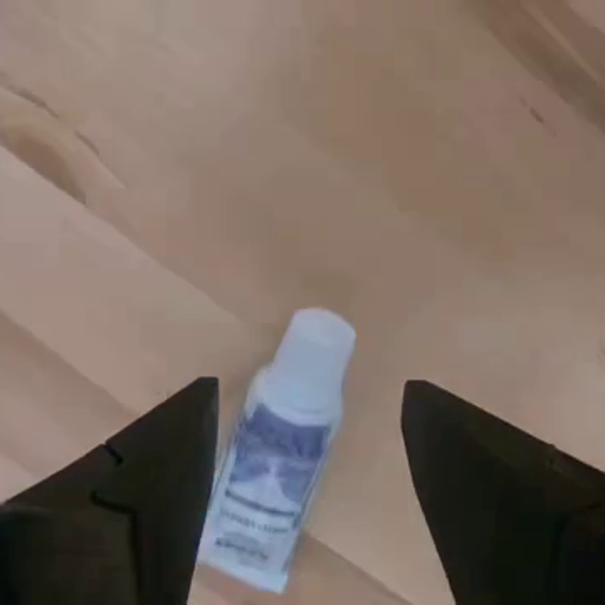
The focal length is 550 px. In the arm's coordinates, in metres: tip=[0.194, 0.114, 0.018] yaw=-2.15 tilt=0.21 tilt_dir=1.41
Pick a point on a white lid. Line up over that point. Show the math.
White lid: pixel (316, 347)
Where the gripper would land: (334, 330)
Error right in the picture ≈ -0.004 m
Error up in the picture ≈ -0.004 m
Picture right, in the arm's axes = (cos(yaw), sin(yaw)) = (cos(-2.15), sin(-2.15)) = (-0.547, -0.837)
Picture up, in the arm's axes = (-sin(yaw), cos(yaw)) = (0.837, -0.547)
Move = error right · picture right + error up · picture up = -0.004 · (-0.547, -0.837) + (-0.004) · (0.837, -0.547) = (-0.001, 0.006) m
Target = tip + move = (0.194, 0.114) + (-0.001, 0.006) = (0.193, 0.120) m
Distance to move = √((-0.001)² + 0.006²) = 0.006 m
Already lined up (within 0.02 m)? 0.006 < 0.02, so yes
